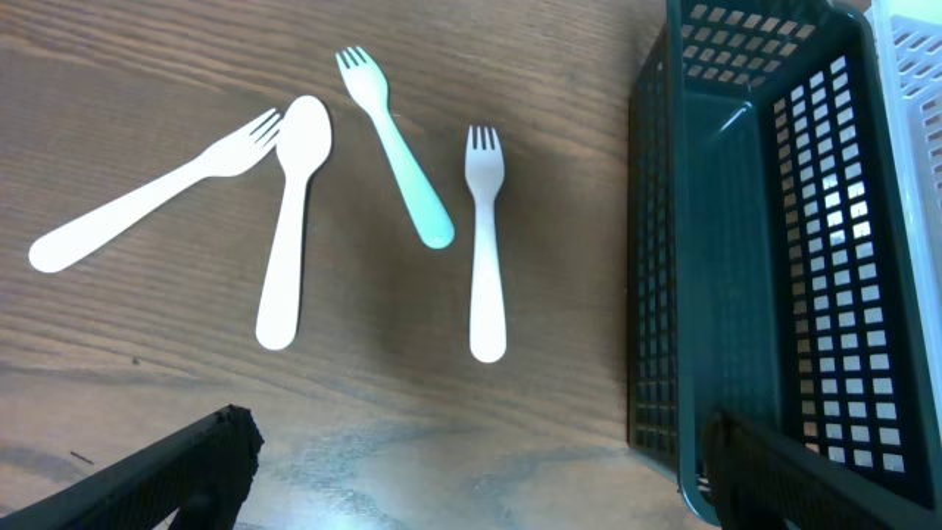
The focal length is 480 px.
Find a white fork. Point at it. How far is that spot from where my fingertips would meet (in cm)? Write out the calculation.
Where the fingertips would meet: at (469, 434), depth ≈ 9.5 cm
White fork: at (482, 153), depth ≈ 32.3 cm
Ahead = object depth − fingertip depth = 32.3 − 9.5 = 22.8 cm
Right of the fingertips ≈ 0.6 cm
Down from the fingertips ≈ -10.9 cm
Distance = √(ahead² + right² + down²) = √(22.8² + 0.6² + (-10.9)²) = 25.3 cm
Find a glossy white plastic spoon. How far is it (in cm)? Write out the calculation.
Location: (305, 139)
Opposite edges: (265, 347), (312, 97)
Apparent size = √((312 − 265)² + (347 − 97)²) = 254 px
True size ≈ 16.5 cm
Depth = focal length × true size / apparent size = 480 × 16.5 / 254 = 31.2 cm
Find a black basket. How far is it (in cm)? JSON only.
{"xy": [776, 333], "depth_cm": 31.4}
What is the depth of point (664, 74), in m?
0.280
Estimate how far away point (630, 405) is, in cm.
28.9
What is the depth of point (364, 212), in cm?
30.5
